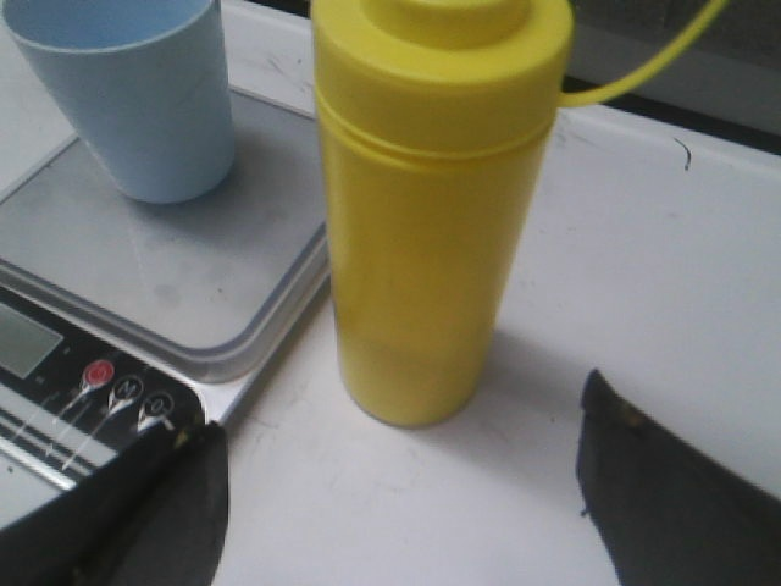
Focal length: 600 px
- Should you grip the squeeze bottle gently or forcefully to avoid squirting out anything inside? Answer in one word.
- Gently
- In the left-right direction, how far is the bottle located at (433, 221) from the fingers?
- My estimate is 9 millimetres right.
- what's the forward distance to the bottle located at (433, 221) from the fingertips along the gripper's pointing direction
- 51 millimetres in the pointing direction.
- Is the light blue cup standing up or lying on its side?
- Standing upright
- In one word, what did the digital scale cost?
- Unknown
